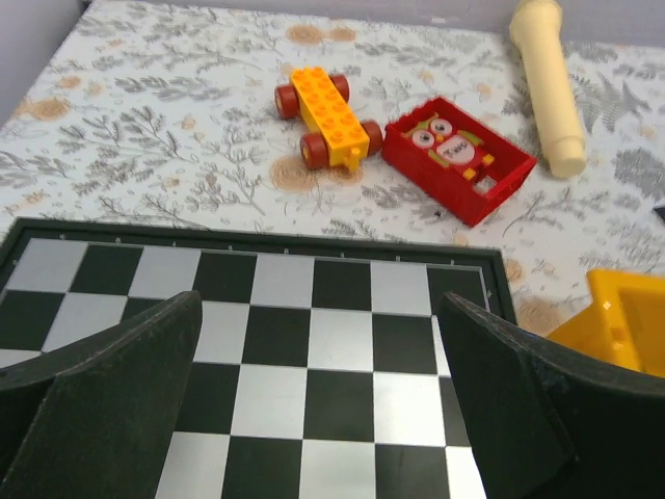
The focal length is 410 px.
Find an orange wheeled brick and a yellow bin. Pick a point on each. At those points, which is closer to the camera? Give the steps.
Orange wheeled brick: pixel (313, 142), depth: about 30.7 cm
Yellow bin: pixel (619, 330), depth: about 17.9 cm
Compare the depths: 17.9 < 30.7
Closer to the camera: yellow bin
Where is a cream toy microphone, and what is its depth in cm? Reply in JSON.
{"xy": [536, 18], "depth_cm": 40.2}
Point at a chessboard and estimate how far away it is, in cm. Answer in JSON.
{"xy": [319, 397], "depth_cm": 21.0}
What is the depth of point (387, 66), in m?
0.41
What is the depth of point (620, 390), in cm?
6.2
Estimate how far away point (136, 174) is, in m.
0.31
